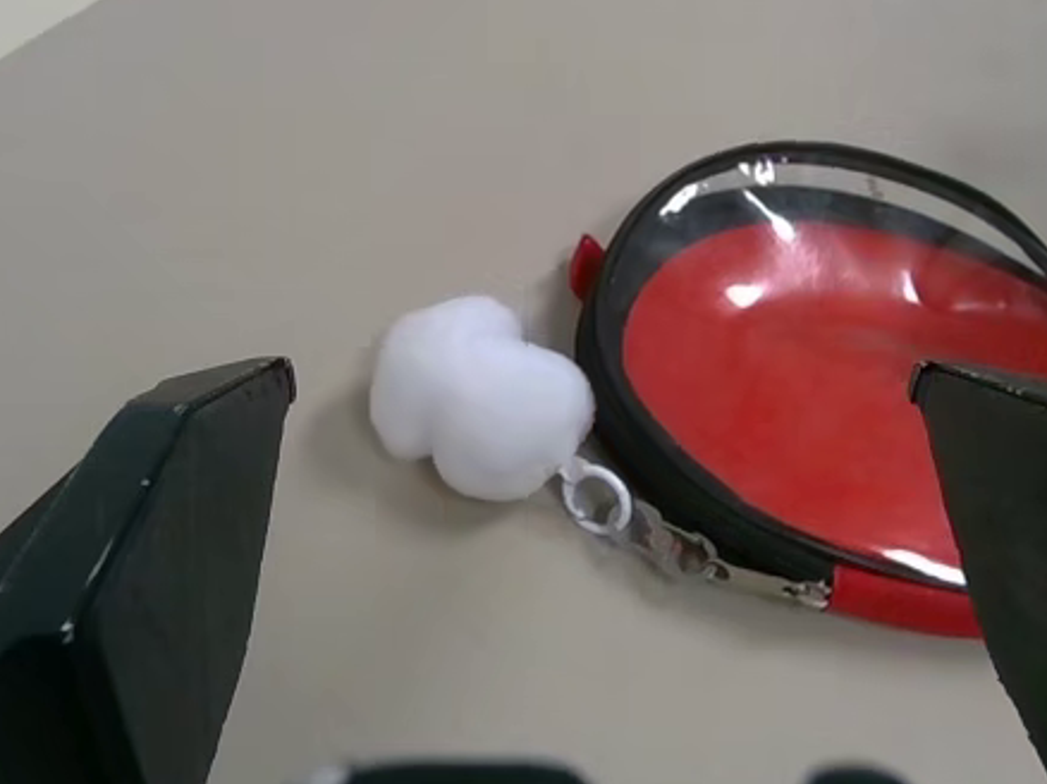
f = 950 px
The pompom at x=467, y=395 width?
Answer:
~2.3 in.
